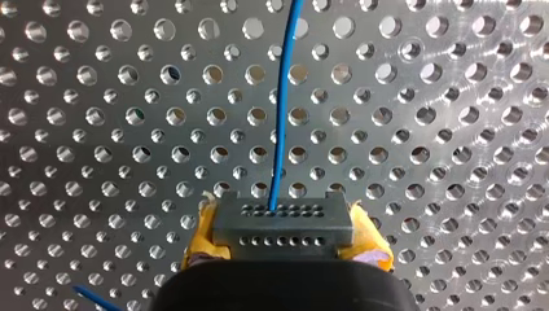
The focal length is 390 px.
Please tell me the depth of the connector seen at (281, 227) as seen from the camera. Approximately 4.8 in
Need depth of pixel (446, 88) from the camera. Approximately 7.1 in
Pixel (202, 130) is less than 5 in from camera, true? No
